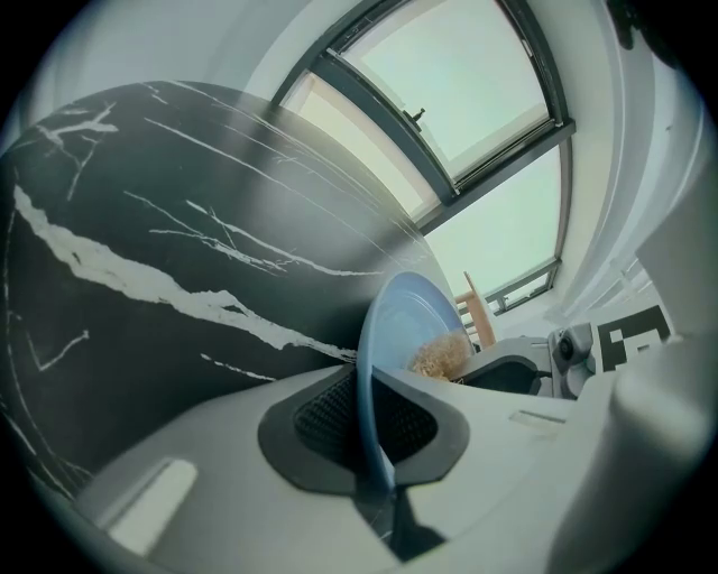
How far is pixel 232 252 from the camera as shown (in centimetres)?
9.2

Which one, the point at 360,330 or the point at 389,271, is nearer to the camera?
the point at 360,330

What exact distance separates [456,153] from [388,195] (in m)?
0.61

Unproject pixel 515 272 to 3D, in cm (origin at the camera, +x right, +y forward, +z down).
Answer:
(178.0, 150.7, -12.4)

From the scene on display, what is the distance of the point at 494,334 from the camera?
2.255ft

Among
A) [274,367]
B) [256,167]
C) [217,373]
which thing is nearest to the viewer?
[217,373]

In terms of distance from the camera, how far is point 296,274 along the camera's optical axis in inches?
4.74

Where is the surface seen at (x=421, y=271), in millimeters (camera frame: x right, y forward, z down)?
(127, 328, -24)

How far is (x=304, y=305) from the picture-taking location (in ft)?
0.37

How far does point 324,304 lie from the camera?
0.415 feet

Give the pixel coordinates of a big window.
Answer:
(471, 102)

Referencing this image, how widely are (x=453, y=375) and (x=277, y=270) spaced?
0.18 m

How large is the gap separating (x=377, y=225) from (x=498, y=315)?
324.3 cm

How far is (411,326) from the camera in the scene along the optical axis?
0.17 meters

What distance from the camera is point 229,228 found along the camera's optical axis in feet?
0.32

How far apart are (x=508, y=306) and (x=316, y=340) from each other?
3.33 metres

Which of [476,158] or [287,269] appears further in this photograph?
[476,158]

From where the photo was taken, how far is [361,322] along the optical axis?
14.6 cm
